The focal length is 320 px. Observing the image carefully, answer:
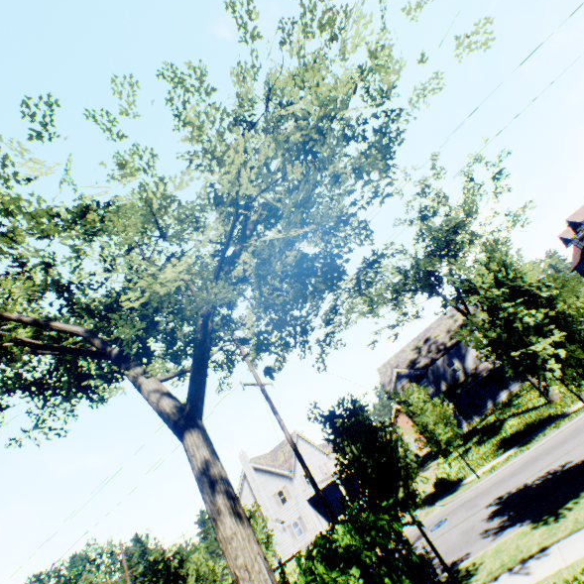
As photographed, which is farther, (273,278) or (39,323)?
(39,323)

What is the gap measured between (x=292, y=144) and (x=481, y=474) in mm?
22068

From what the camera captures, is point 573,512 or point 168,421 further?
point 573,512

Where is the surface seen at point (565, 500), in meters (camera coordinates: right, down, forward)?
(8.17, 6.20, 9.41)

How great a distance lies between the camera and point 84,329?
7.28m

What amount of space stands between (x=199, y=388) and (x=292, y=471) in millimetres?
38208

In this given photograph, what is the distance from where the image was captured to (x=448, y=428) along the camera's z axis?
19.0 metres

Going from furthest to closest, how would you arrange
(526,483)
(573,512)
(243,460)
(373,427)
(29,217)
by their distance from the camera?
(243,460), (526,483), (373,427), (573,512), (29,217)

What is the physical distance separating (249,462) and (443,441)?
2961 cm

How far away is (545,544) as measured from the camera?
808 cm

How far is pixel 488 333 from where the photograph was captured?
9.50 m

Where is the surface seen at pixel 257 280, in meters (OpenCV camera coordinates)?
(-0.45, -0.16, 4.19)

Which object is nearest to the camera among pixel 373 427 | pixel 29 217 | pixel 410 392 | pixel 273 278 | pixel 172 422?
pixel 273 278

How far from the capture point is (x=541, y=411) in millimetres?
21352

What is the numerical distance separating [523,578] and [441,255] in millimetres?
20696

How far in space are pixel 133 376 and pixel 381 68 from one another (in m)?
7.61

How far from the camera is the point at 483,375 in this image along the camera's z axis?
106 feet

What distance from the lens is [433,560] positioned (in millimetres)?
12414

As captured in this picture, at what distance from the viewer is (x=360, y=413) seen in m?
11.8

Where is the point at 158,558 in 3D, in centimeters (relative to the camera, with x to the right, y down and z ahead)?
(-625, 1248, 1518)

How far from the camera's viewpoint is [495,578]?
27.2ft

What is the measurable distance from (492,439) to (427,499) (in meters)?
6.57

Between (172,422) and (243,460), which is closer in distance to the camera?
(172,422)
